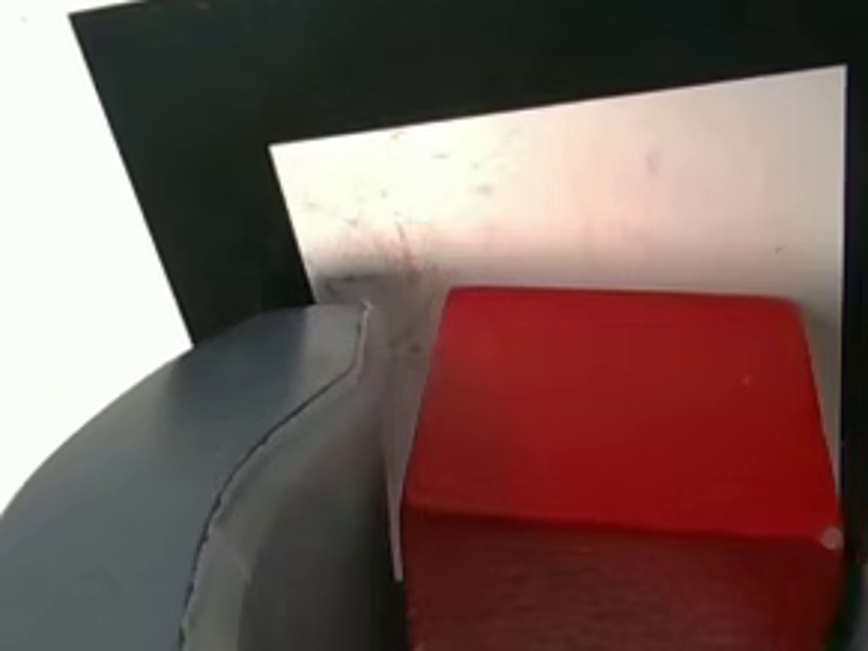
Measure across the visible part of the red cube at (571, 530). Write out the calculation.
Actual size ≈ 3.9 cm
Opposite edges: (403, 525), (838, 540)
Size in the image = √((838 - 403)² + (540 - 525)²) = 435 px
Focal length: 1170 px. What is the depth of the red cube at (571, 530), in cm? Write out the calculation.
Depth = focal length × actual size / size in the image = 1170 × 3.9 / 435 = 10.5 cm
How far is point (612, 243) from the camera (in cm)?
13.2
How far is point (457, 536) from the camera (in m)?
0.110
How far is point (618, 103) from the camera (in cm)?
12.2
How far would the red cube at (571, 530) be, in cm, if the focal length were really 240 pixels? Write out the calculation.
Depth = focal length × actual size / size in the image = 240 × 3.9 / 435 = 2.2 cm
